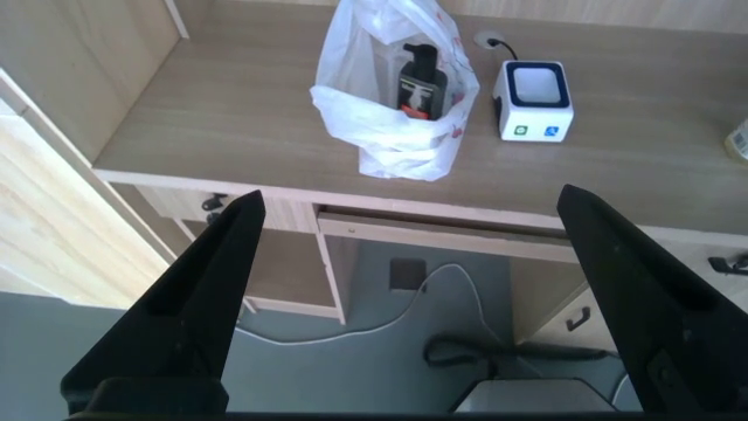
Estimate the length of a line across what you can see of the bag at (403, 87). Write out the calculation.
Actual span ≈ 21.6 cm
Endpoints: (319, 64), (470, 107)
Span in pixels = √((470 − 319)² + (107 − 64)²) = 157 px
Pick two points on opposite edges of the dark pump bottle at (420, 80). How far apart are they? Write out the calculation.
Actual span ≈ 6.2 cm
Endpoints: (400, 78), (445, 84)
Span in pixels = √((445 − 400)² + (84 − 78)²) = 45 px
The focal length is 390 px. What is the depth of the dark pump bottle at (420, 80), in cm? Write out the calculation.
Depth = focal length × actual span / span in pixels = 390 × 6.2 / 45 = 53.7 cm
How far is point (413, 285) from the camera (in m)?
1.23
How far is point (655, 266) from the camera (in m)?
0.09
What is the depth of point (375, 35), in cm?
66.1
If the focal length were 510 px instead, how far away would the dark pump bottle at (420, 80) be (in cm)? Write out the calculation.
Depth = focal length × actual span / span in pixels = 510 × 6.2 / 45 = 70.3 cm
